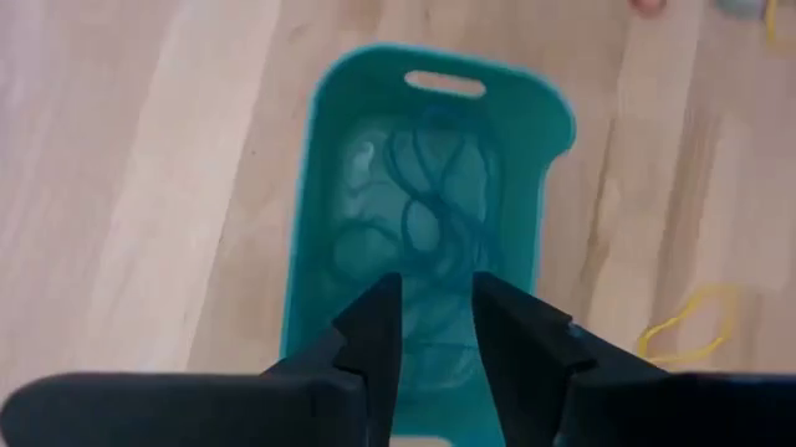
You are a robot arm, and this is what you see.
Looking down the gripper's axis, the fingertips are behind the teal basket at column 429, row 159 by 0.107 m.
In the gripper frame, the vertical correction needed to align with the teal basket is 0.018 m up.
